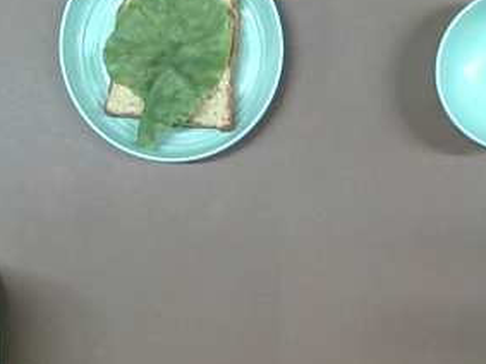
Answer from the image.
Distance of the surface at <120, 141> from the lens? [centimetres] 61.9 centimeters
Depth to the surface at <81, 302>, please. [centimetres] 65.0 centimeters
Depth reading at the surface at <28, 138>? [centimetres] 64.9 centimeters
i need the depth for the surface at <41, 349>
[centimetres] 65.7 centimeters
What's the distance from my viewpoint to the surface at <151, 97>? [centimetres] 59.4 centimeters
